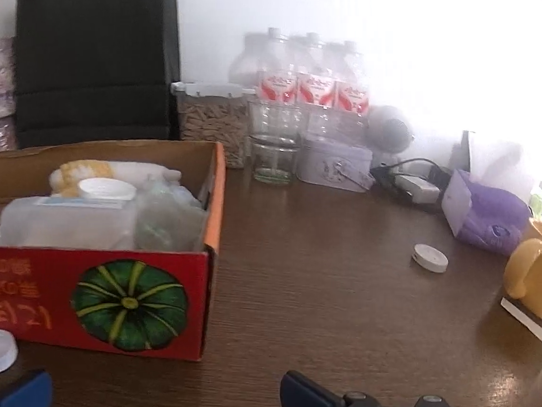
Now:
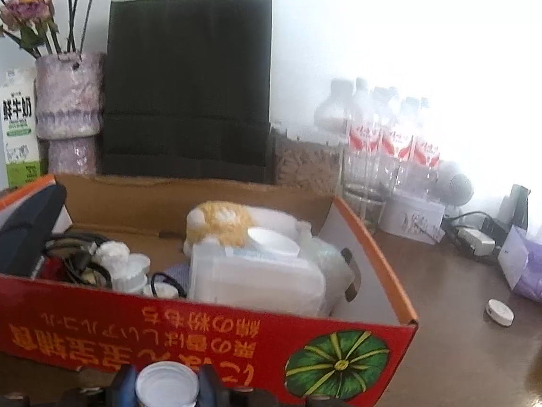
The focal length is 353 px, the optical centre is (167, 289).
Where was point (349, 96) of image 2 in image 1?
[263, 48]
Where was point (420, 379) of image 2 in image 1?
[288, 328]
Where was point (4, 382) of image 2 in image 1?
out of view
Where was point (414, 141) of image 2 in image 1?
[337, 87]
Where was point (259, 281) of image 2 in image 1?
[62, 224]
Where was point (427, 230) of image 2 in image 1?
[352, 178]
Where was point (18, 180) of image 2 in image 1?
out of view
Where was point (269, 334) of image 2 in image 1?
[43, 271]
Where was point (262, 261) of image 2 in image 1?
[68, 205]
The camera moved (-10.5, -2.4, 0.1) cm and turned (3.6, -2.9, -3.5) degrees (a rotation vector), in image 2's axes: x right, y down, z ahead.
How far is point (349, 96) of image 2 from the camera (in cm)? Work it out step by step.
Same point in image 1: (263, 48)
Lens distortion: too large to triangulate
Depth ≈ 47.3 cm
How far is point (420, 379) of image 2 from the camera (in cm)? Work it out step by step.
Same point in image 1: (288, 328)
Lens distortion: too large to triangulate
Depth ≈ 21.0 cm
